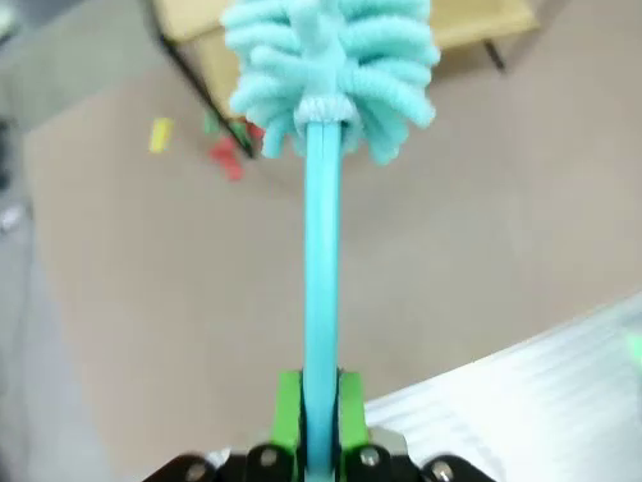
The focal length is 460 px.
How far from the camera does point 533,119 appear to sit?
643mm

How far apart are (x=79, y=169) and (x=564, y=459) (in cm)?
100.3

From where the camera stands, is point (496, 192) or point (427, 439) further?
point (427, 439)

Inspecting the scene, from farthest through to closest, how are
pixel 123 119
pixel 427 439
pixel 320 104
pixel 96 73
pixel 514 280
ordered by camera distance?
pixel 96 73 → pixel 427 439 → pixel 123 119 → pixel 514 280 → pixel 320 104

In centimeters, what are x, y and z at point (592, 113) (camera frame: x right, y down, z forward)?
(43.4, -21.0, 63.8)

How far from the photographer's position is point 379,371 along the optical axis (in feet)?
2.047

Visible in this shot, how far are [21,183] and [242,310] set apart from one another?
5.037 ft

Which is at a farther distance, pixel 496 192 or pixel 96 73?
pixel 96 73

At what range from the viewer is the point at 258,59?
0.121 metres

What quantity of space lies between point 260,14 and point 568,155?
650 millimetres

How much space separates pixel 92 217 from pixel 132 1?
1.480 m

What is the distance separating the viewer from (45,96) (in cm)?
167.1

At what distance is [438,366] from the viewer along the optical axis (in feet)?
2.032

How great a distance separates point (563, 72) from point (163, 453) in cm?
87.1

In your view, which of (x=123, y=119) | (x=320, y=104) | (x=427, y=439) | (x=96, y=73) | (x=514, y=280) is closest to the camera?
(x=320, y=104)

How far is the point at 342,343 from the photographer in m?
0.631

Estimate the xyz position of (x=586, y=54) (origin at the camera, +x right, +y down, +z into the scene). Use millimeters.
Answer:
(443, -318, 647)

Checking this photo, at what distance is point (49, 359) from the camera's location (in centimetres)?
153.9

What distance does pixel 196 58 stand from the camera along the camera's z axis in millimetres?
688

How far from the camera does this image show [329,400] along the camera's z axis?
0.124m

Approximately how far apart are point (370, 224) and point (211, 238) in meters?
0.226

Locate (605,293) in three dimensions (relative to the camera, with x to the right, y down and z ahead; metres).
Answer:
(0.433, 0.074, 0.612)

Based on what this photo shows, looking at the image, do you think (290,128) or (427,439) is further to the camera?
(427,439)
